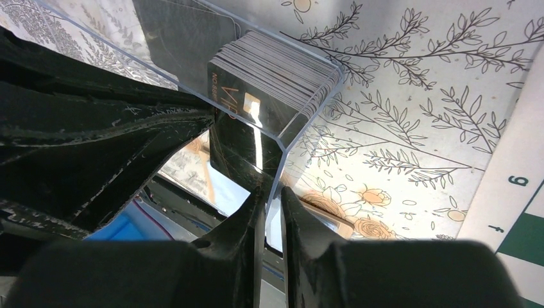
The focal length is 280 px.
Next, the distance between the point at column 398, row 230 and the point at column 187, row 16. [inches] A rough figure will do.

roughly 8 inches

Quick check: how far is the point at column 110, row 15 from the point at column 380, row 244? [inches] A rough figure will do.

Best guess: 10 inches.

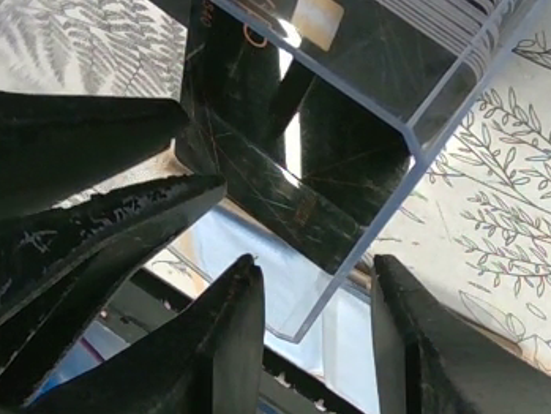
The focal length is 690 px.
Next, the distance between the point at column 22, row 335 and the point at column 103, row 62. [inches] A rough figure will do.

roughly 6 inches

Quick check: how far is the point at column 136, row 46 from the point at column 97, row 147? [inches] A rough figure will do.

Best guess: 4 inches.

